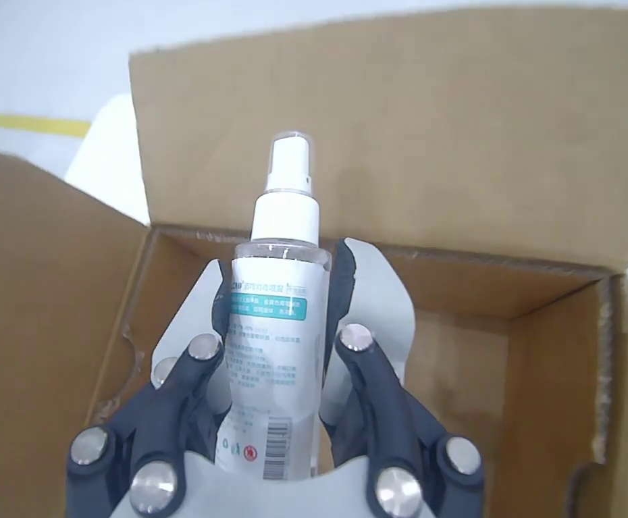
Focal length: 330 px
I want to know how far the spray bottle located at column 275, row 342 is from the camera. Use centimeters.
10.9
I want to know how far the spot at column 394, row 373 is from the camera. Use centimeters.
8.2
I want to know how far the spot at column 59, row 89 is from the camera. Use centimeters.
165.3
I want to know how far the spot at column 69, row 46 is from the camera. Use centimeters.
175.0
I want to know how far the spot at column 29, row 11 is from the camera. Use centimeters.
199.0
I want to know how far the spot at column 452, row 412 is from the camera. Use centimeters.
29.9
